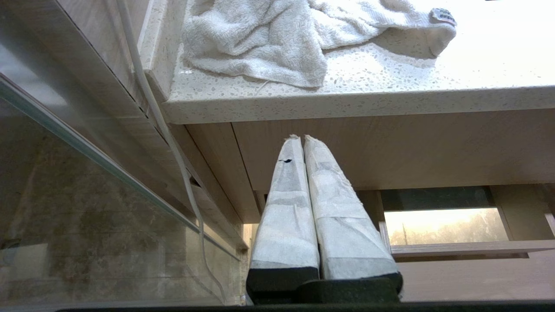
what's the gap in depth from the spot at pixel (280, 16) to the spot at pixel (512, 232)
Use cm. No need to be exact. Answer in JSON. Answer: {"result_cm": 43}
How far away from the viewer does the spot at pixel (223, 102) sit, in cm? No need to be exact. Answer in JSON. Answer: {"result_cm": 26}
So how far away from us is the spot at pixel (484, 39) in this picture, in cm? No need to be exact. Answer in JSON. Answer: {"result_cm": 28}
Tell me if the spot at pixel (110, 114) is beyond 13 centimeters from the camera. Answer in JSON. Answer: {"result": true}
